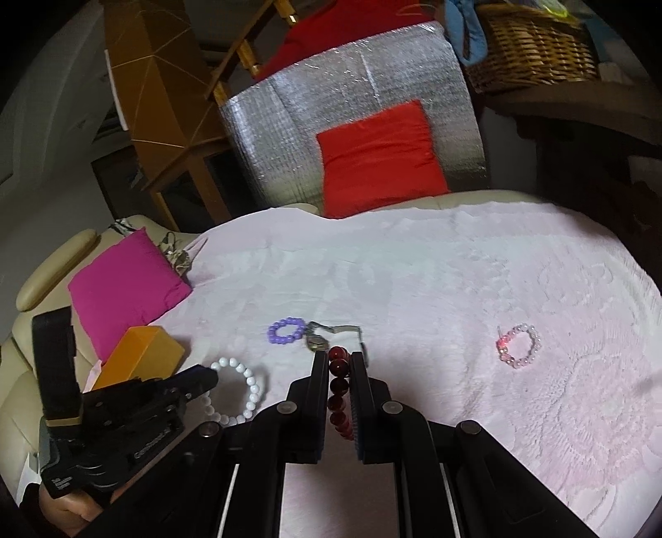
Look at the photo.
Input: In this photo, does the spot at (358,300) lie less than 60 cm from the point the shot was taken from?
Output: yes
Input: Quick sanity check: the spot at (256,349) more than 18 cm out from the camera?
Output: yes
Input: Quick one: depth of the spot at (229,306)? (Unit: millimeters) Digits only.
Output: 460
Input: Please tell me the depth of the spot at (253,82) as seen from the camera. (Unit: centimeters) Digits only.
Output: 77.6
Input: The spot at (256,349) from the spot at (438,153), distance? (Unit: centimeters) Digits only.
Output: 88.8
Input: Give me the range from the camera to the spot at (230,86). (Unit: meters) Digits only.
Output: 0.866
